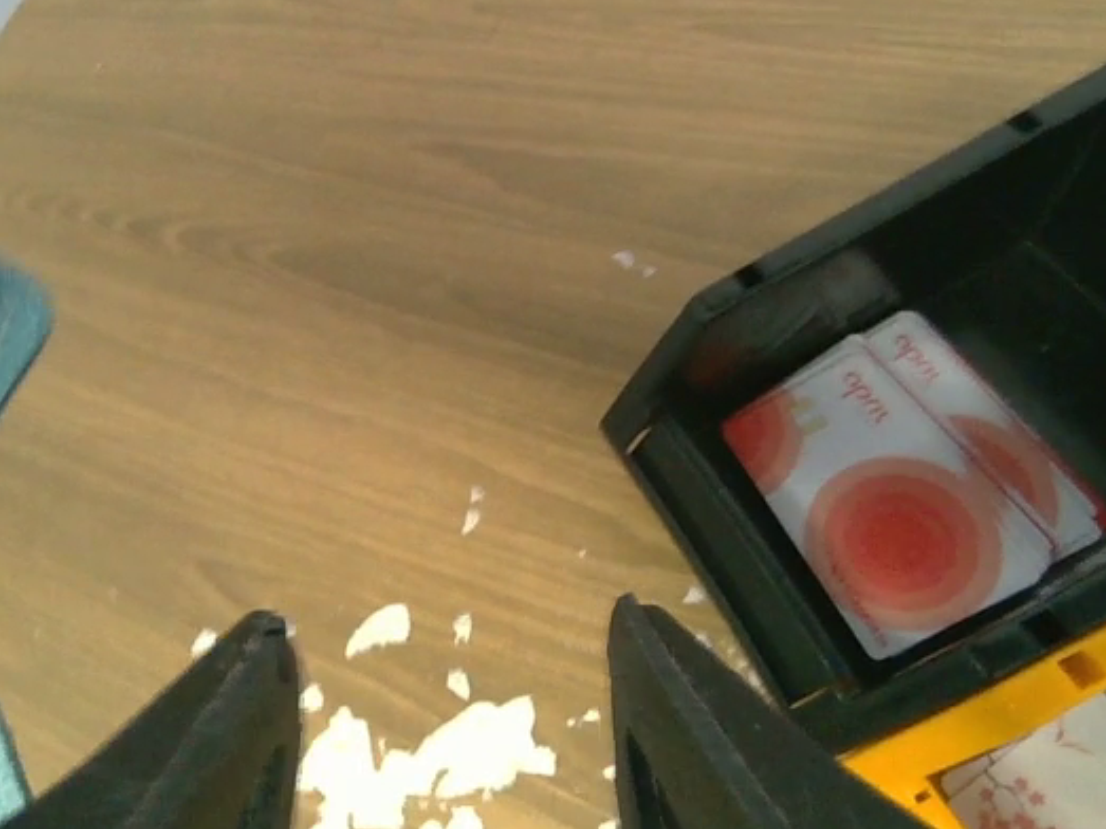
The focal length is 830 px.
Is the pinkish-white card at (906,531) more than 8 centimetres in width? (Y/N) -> N
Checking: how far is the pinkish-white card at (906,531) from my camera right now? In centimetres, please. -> 25.3 centimetres
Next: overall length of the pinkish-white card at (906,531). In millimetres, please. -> 88 millimetres
